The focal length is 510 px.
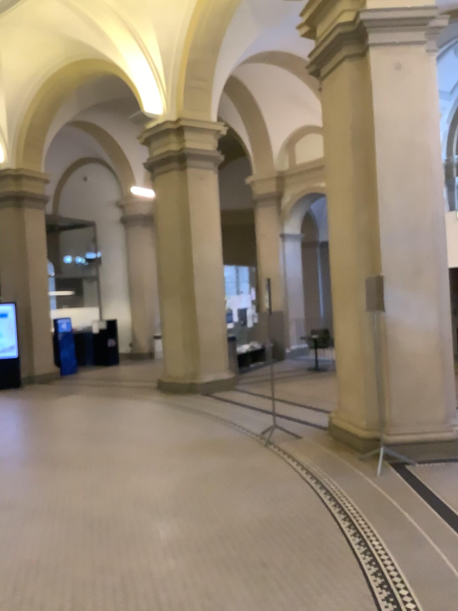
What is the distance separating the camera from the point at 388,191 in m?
4.99

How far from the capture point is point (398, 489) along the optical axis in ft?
13.3

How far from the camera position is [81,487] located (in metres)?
4.43

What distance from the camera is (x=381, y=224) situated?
494 centimetres

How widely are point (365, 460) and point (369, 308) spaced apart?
1.41 m

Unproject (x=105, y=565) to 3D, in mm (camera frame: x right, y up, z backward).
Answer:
(-752, -1631, -3137)

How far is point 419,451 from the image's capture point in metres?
4.86

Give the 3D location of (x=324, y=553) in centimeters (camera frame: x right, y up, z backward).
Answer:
(59, -156, -313)

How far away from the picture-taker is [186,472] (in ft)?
15.2

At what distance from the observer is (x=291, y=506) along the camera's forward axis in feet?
12.6

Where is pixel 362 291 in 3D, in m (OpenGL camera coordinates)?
(1.28, 0.07, -4.89)

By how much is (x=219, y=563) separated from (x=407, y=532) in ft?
4.13

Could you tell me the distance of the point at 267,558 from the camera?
311 centimetres

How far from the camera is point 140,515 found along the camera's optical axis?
381 centimetres
